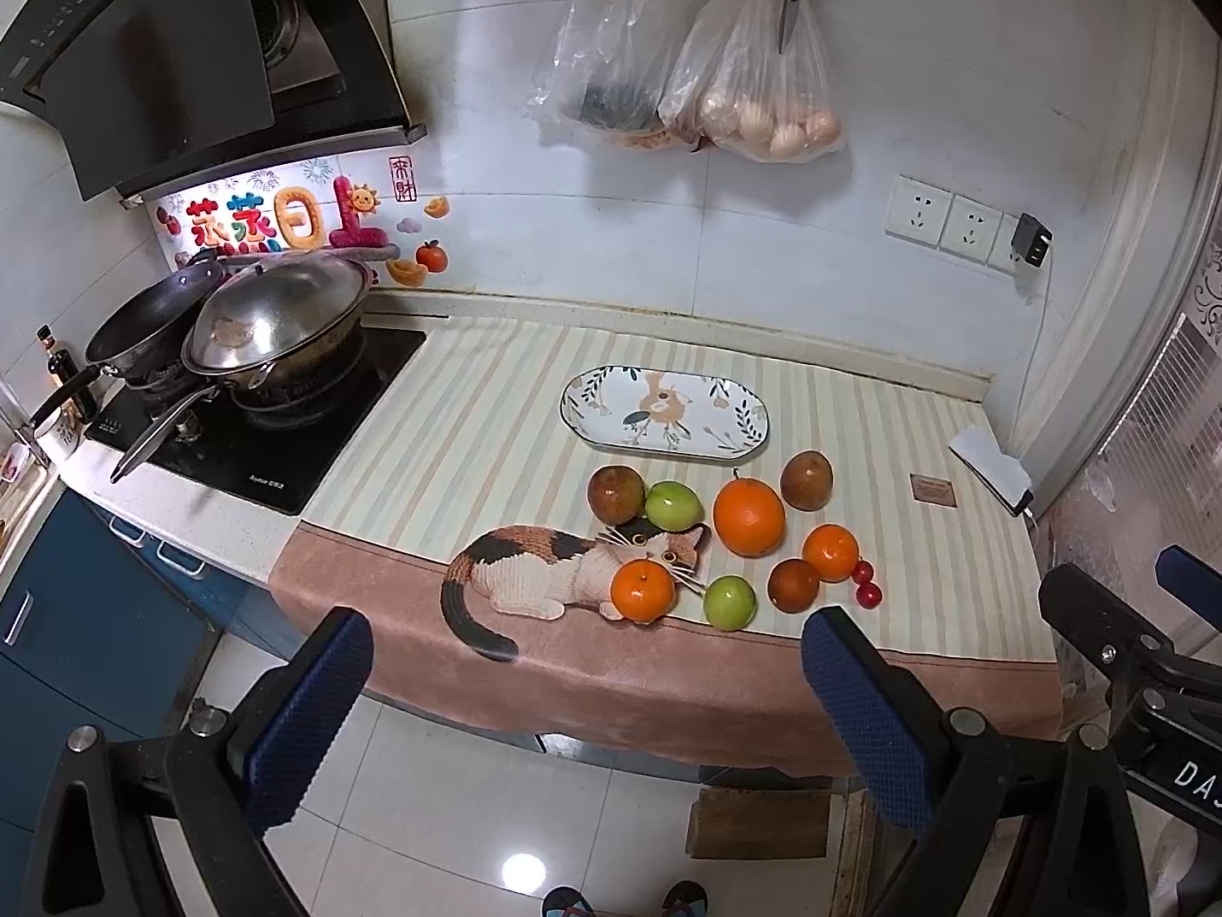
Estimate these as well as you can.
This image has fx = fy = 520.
the brown fruit @ (x=616, y=495) vs the flowery plate nearer: brown fruit
the small orange @ (x=643, y=591) span across (meters): 0.07
the big orange @ (x=749, y=516) to the dark round fruit @ (x=793, y=584) straight line (meters): 0.09
the green apple/the dark round fruit @ (x=793, y=584) farther from lens: green apple
distance camera to the small orange @ (x=643, y=591) (meters): 0.49
estimated depth of the striped cloth (meters): 0.73
